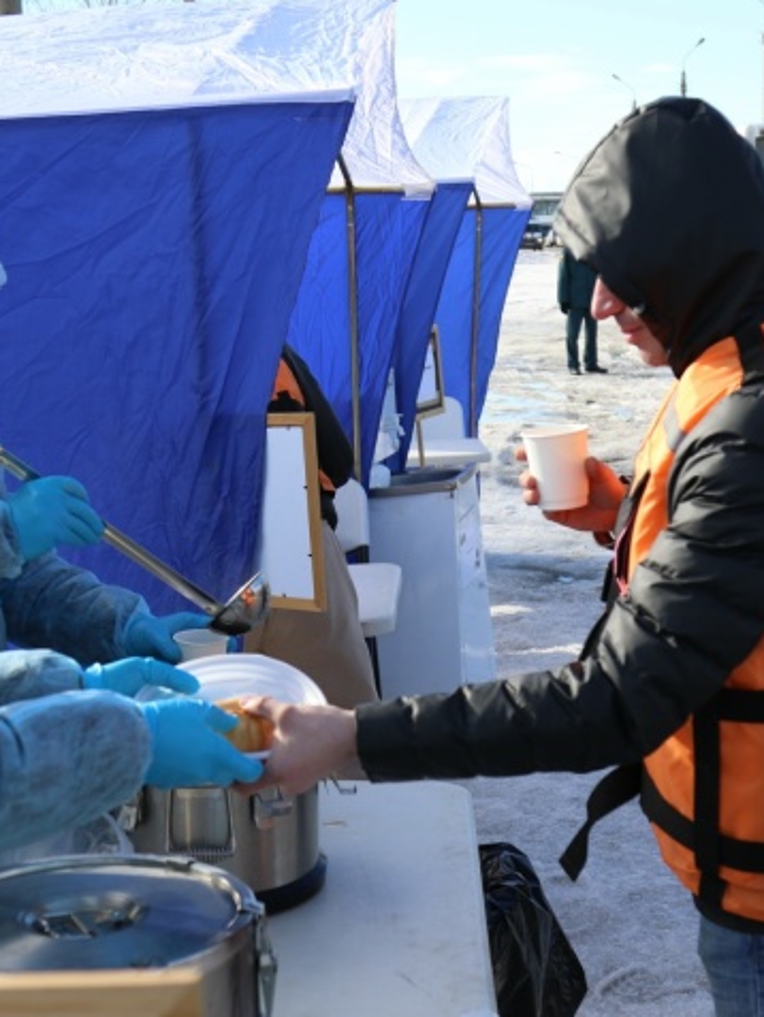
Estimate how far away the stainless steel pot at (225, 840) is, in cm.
233.0
